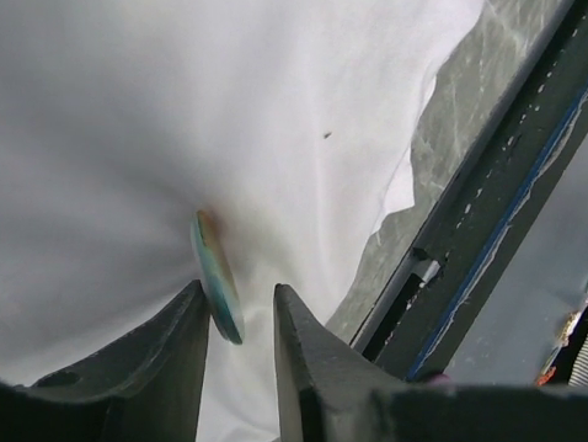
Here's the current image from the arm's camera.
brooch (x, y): column 215, row 272
